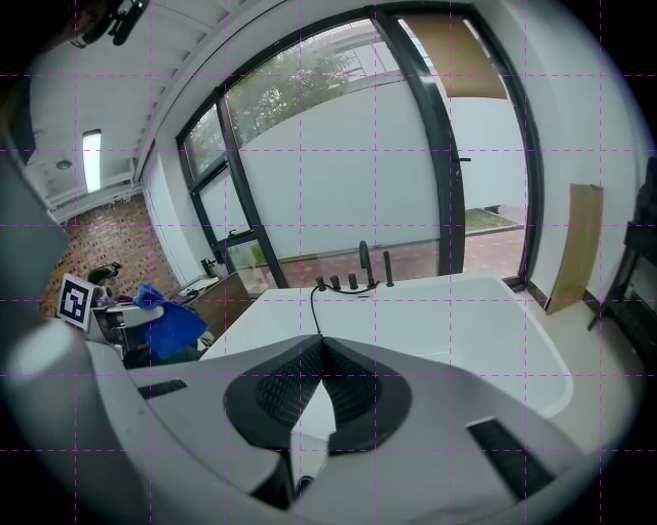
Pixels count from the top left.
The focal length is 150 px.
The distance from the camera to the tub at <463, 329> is 656 mm.
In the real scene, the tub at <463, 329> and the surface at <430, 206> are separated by 840 mm, point to point.
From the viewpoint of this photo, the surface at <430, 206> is 970 mm away.
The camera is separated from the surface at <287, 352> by 78 mm.
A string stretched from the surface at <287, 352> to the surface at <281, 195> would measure 1403 mm.
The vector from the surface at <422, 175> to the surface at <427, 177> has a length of 39 mm.
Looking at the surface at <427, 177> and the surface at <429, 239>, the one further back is the surface at <429, 239>.
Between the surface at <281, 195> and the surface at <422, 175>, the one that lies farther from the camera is the surface at <281, 195>.
